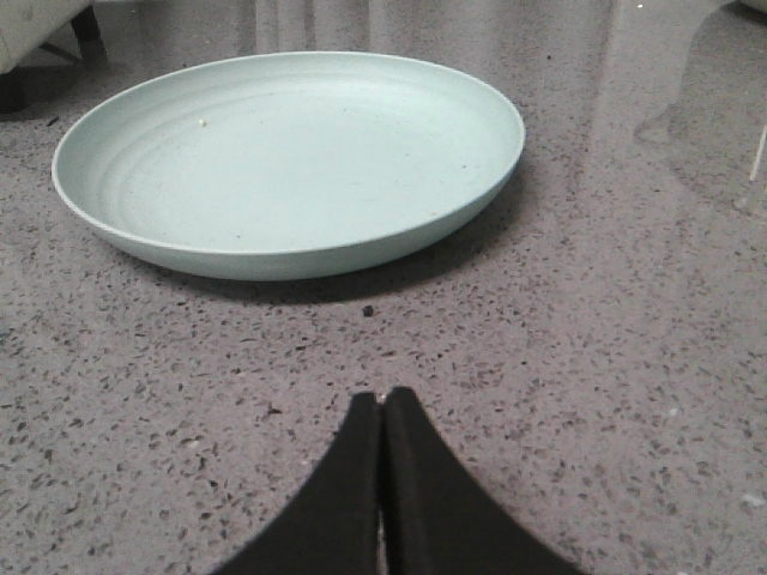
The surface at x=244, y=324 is 0.0 centimetres above the countertop.
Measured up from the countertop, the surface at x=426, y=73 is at 2.6 centimetres.
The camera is 13.4 centimetres above the countertop.
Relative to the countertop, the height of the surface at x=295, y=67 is 2.3 centimetres.
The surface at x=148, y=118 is 1.6 centimetres above the countertop.
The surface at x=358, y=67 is 2.3 centimetres above the countertop.
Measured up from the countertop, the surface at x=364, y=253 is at 2.3 centimetres.
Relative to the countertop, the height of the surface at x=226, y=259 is 2.5 centimetres.
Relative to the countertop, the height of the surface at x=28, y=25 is 4.3 centimetres.
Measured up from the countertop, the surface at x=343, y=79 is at 1.8 centimetres.
